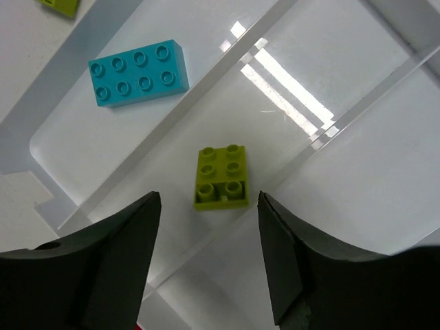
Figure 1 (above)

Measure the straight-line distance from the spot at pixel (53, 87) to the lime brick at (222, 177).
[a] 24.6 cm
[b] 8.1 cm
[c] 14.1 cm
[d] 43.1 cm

c

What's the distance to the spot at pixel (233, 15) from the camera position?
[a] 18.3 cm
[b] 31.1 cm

a

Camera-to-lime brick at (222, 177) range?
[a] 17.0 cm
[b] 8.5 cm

a

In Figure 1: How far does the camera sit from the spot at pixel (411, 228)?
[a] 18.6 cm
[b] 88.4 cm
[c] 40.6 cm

a

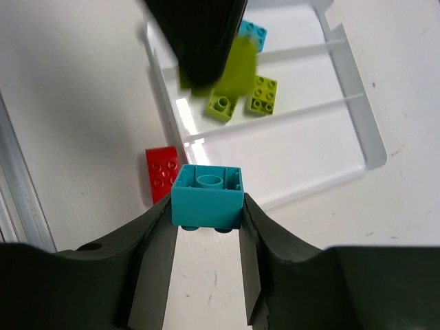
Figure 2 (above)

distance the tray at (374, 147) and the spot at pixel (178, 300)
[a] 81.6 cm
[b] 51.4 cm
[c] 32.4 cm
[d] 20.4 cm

c

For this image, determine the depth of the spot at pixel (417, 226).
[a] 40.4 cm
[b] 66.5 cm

a

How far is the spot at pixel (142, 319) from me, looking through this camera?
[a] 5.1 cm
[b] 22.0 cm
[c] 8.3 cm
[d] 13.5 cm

c

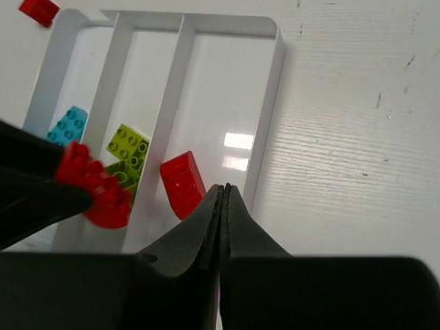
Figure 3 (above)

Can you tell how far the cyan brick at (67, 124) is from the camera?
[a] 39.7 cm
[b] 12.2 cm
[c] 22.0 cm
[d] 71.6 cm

a

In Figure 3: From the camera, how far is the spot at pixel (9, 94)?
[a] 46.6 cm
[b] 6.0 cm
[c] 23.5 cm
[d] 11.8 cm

a

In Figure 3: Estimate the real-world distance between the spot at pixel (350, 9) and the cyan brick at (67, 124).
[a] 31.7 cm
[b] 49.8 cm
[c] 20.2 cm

a

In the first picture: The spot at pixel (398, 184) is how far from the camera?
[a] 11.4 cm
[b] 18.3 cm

b

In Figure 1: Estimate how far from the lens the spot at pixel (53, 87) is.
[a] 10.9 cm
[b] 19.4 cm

b

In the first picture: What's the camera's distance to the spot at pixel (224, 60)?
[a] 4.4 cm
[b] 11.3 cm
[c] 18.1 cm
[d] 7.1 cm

c

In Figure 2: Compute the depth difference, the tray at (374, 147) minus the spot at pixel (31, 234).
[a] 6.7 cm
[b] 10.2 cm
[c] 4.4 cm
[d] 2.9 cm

b

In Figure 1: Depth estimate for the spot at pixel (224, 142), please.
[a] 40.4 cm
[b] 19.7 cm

b

